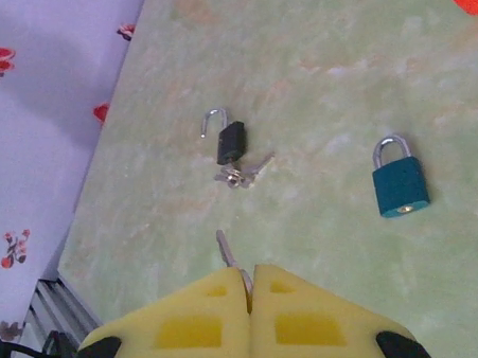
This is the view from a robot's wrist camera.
toward the black padlock at pixel (230, 140), the camera-relative depth direction for the small teal padlock at pixel (400, 179): farther
Relative to the black padlock at pixel (230, 140), the small teal padlock at pixel (400, 179) is on the right in the image.
